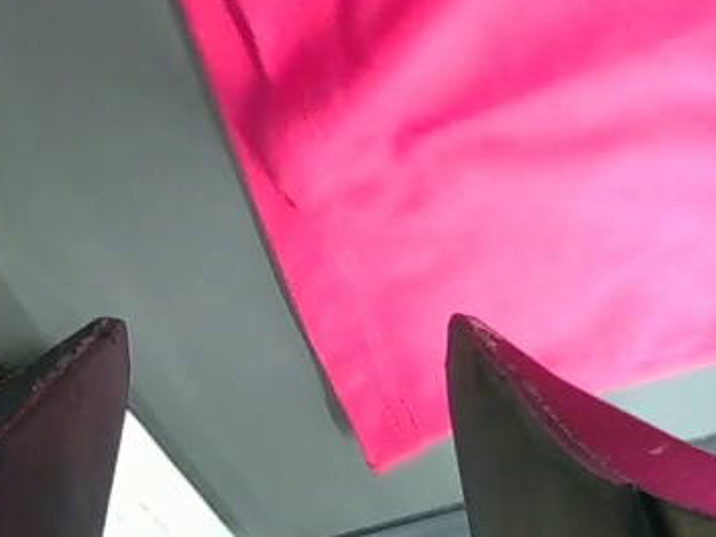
**Question:** What is the depth value of the spot at (x=295, y=529)? Measure in meters.
**Answer:** Around 0.322 metres

**Question:** What is the depth value of the desk at pixel (x=27, y=110)? Measure in meters.
**Answer:** Around 0.180 metres

**Question:** What is the depth value of the spot at (x=241, y=531)? Measure in meters.
**Answer:** Around 0.317 metres

**Question:** What is the depth value of the spot at (x=570, y=200)? Measure in meters.
**Answer:** Around 0.225 metres

**Question:** What is the depth value of the spot at (x=194, y=204)? Measure in meters.
**Answer:** Around 0.207 metres

**Question:** What is the depth value of the spot at (x=314, y=377)? Measure in meters.
**Answer:** Around 0.261 metres

**Question:** Relative to the camera, is the spot at (x=352, y=202) farther off than the spot at (x=25, y=428)?
**Answer:** Yep

**Question:** Length of the straight line joining the spot at (x=314, y=377) and the desk at pixel (x=27, y=110)? Measure in meters.
**Answer:** Around 0.126 metres

